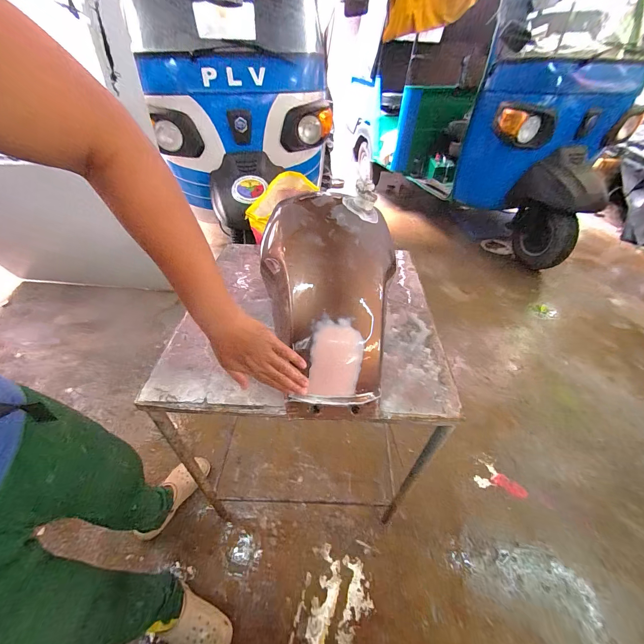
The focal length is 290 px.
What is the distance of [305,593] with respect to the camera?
868 millimetres

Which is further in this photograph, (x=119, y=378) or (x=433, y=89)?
(x=433, y=89)

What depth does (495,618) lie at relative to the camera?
2.822ft

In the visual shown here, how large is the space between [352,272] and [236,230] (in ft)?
4.23

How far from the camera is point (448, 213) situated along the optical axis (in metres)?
2.55

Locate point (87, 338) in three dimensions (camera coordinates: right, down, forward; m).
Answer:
(-1.271, 0.090, 1.582)

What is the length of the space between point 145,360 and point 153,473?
576 millimetres

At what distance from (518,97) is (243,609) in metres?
2.76

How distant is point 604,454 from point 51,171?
8.783 feet

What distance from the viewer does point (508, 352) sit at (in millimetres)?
1578

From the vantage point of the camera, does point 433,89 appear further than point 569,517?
Yes

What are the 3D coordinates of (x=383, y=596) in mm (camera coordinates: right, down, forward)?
(183, 810, 867)

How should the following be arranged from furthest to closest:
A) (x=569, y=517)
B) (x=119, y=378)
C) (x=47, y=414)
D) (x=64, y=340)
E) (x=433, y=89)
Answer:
(x=433, y=89), (x=64, y=340), (x=119, y=378), (x=569, y=517), (x=47, y=414)

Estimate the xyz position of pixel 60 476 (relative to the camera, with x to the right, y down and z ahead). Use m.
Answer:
(-0.426, 0.252, 0.475)

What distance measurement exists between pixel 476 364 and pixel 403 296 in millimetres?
965

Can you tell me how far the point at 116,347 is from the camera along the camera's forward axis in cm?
154.2

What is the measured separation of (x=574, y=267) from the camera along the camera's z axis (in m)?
2.09

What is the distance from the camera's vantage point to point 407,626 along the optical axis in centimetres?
82.7

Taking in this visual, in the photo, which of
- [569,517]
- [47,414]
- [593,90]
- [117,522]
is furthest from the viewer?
[593,90]

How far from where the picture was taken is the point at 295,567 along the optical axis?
0.92 m

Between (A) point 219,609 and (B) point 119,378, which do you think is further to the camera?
(B) point 119,378

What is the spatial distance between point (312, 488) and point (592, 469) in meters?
1.09

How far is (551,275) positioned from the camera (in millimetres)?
1998
